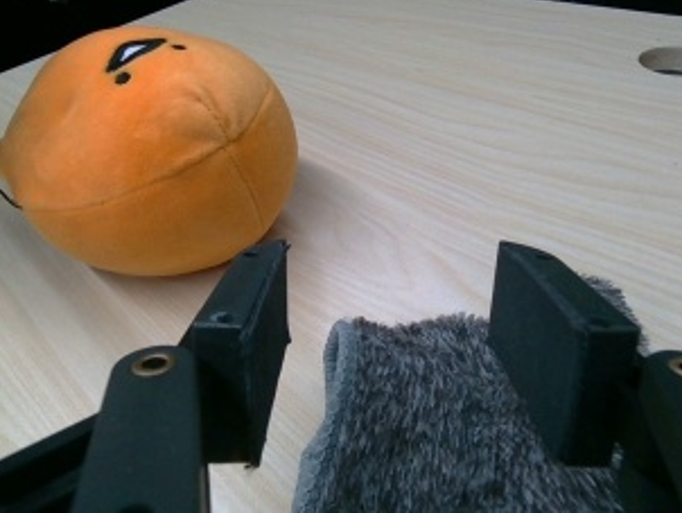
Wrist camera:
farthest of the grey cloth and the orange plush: the orange plush
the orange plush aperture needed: 4.6 in
